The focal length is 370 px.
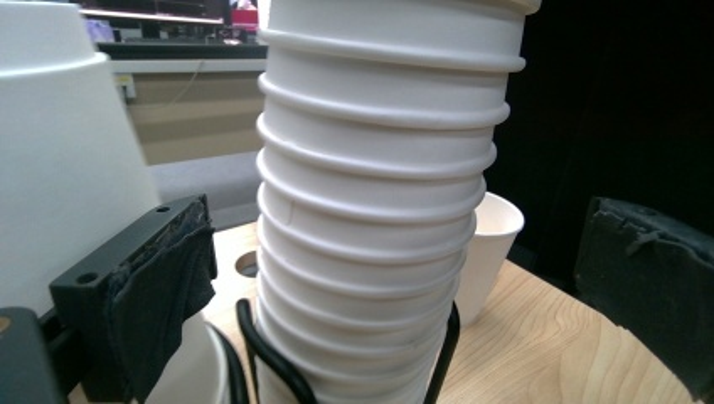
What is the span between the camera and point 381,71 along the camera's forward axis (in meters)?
0.092

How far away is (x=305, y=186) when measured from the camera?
11.0cm

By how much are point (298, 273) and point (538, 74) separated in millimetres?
1126

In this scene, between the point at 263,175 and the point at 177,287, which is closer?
the point at 177,287

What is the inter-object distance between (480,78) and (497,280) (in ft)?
1.150

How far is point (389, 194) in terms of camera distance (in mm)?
105

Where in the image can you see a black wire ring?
(253, 345)

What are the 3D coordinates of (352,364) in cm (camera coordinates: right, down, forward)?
(-0.1, 6.0, 13.4)

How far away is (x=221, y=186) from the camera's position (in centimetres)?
201.1

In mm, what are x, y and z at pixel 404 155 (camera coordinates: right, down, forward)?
(13, -13, 101)

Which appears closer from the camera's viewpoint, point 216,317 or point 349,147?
point 349,147

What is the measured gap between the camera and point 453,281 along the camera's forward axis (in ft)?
0.456

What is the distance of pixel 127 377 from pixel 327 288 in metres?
0.065

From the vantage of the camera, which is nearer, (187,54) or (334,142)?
(334,142)

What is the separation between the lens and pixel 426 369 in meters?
0.157

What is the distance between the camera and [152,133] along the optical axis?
137.3cm

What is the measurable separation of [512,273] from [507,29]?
0.374 metres

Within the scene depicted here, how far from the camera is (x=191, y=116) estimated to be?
1.439m
